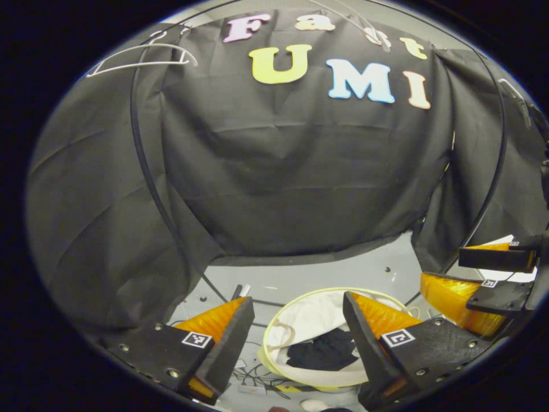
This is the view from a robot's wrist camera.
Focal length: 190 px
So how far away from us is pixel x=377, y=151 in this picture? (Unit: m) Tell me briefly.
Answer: Roughly 0.69 m from the viewpoint.
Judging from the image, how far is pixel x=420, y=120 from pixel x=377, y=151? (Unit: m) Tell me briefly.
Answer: It's about 0.31 m.
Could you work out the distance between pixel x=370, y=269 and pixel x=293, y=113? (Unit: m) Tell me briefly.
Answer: I'd say 1.14 m.
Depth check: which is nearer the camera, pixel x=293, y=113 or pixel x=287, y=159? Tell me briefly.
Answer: Going with pixel x=293, y=113.
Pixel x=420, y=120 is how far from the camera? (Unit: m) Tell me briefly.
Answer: 0.56 m or so.
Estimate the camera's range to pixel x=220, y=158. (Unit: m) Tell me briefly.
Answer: The camera is 0.83 m from pixel x=220, y=158.
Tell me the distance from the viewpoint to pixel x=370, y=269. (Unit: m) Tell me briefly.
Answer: It's about 1.03 m away.
